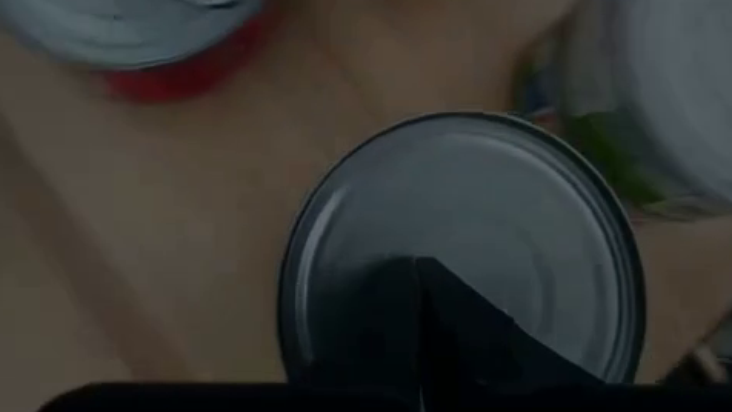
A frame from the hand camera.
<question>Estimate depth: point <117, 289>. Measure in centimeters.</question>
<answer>15.9</answer>
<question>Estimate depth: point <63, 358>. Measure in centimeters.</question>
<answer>28.4</answer>
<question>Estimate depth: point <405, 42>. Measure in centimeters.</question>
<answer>17.7</answer>
